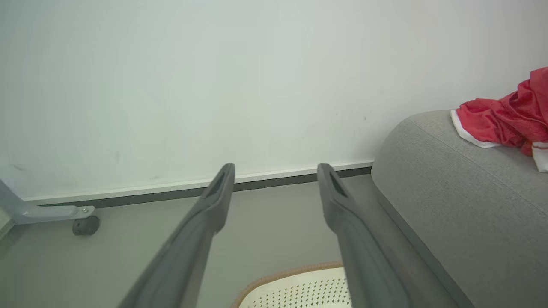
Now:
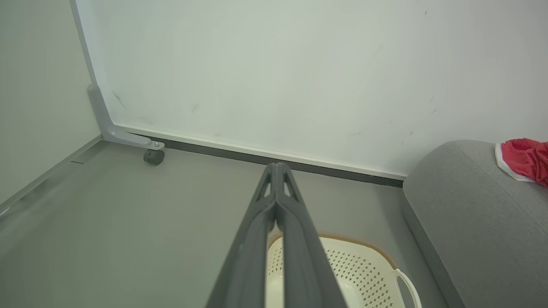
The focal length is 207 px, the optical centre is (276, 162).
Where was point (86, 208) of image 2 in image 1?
out of view
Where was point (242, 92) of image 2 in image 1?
[166, 123]
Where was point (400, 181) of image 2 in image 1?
[368, 168]
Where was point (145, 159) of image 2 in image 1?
[75, 232]
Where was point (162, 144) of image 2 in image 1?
[91, 208]
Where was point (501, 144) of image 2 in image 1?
[457, 110]
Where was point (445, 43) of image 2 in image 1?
[373, 17]
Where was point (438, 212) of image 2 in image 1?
[412, 199]
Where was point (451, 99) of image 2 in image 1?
[393, 73]
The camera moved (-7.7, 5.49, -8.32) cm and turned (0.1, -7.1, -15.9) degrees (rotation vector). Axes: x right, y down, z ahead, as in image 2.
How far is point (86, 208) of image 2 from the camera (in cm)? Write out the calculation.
In image 1: out of view, so can't triangulate
Depth ≈ 54.4 cm
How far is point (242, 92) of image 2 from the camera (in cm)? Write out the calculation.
In image 1: (166, 123)
Lens distortion: small
With the camera's turn undone = (166, 123) rotated by (-0.1, 7.1, 15.9) degrees = (210, 102)
Disparity in x = 210 - 242 = -32 px
Pixels from centre = 210 - 276 = -66 px
Depth = (focal length * move right - pixels from centre * move ahead) / disparity = (207 * (-7.7) - (-66) * (-8.32)) / (-32) = (-1593.9 - 549.12) / (-32) = -2143.02 / (-32) = 67.0 cm
